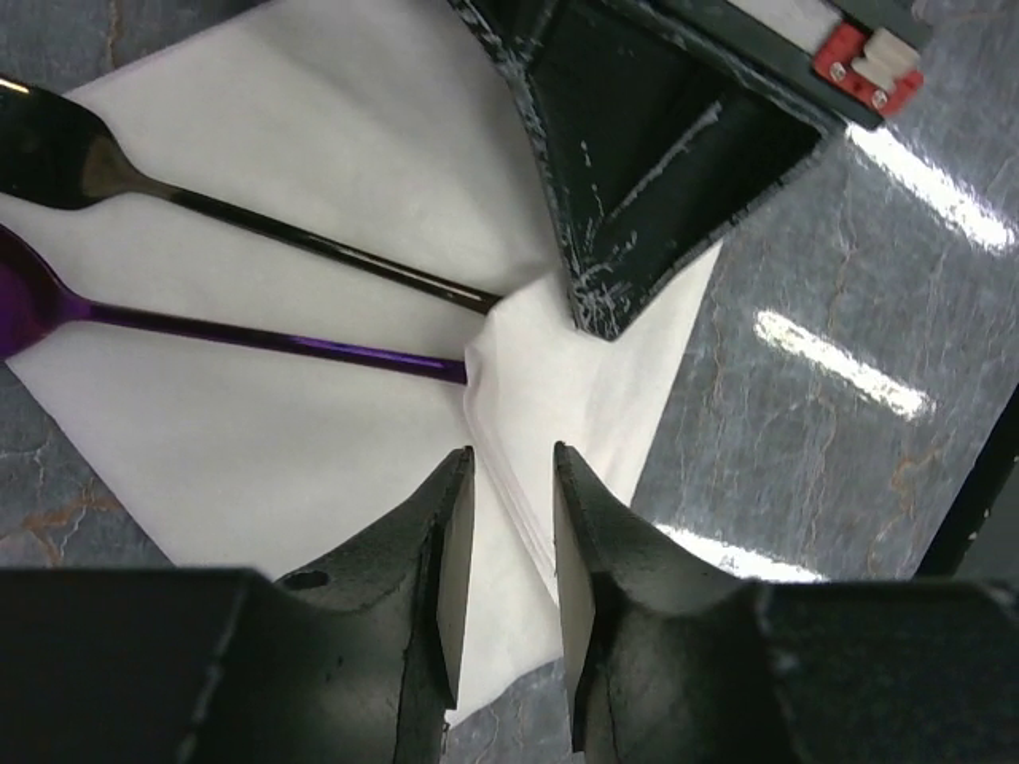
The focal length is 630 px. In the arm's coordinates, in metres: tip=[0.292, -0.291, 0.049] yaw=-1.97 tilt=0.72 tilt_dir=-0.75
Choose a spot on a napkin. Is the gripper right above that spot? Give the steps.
Napkin: pixel (355, 120)
Spot straight below the gripper: (478, 423)
Gap right in the image ≈ -0.030 m
Gap up in the image ≈ 0.082 m
Image right, in the arm's axes = (cos(yaw), sin(yaw)) = (cos(-1.97), sin(-1.97)) = (-0.389, -0.921)
Image up, in the arm's axes = (-sin(yaw), cos(yaw)) = (0.921, -0.389)
Move = gap right * image right + gap up * image up = -0.030 * (-0.389, -0.921) + 0.082 * (0.921, -0.389) = (0.087, -0.004) m
Goal = tip + move = (0.292, -0.291) + (0.087, -0.004) = (0.379, -0.295) m
Distance to move = sqrt(0.087^2 + (-0.004)^2) = 0.087 m
Lined up (within 0.02 m)? 0.087 >= 0.02, so no
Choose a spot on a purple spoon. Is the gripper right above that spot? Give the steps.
Purple spoon: pixel (40, 303)
Spot straight below the gripper: (478, 423)
Gap right in the image ≈ -0.102 m
Gap up in the image ≈ 0.038 m
Image right, in the arm's axes = (cos(yaw), sin(yaw)) = (cos(-1.97), sin(-1.97)) = (-0.389, -0.921)
Image up, in the arm's axes = (-sin(yaw), cos(yaw)) = (0.921, -0.389)
Move = gap right * image right + gap up * image up = -0.102 * (-0.389, -0.921) + 0.038 * (0.921, -0.389) = (0.075, 0.079) m
Goal = tip + move = (0.292, -0.291) + (0.075, 0.079) = (0.367, -0.212) m
Distance to move = sqrt(0.075^2 + 0.079^2) = 0.109 m
Lined up (within 0.02 m)? 0.109 >= 0.02, so no
